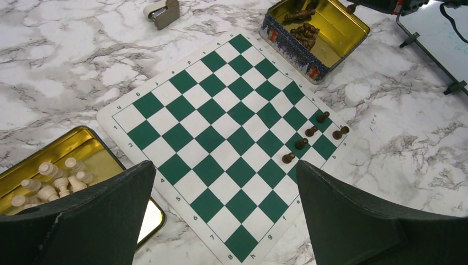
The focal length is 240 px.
fingertips to the board at pixel <217, 117> along approach axis:
20.7 cm
L/R offset to the board at pixel <217, 117>:
2.4 cm to the left
the gold tin at pixel <80, 144> depth estimate:
34.0 cm
the dark brown pawn at pixel <322, 118> side-to-side offset:
17.0 cm to the right
lateral correction for the gold tin at pixel <80, 144>:
Left
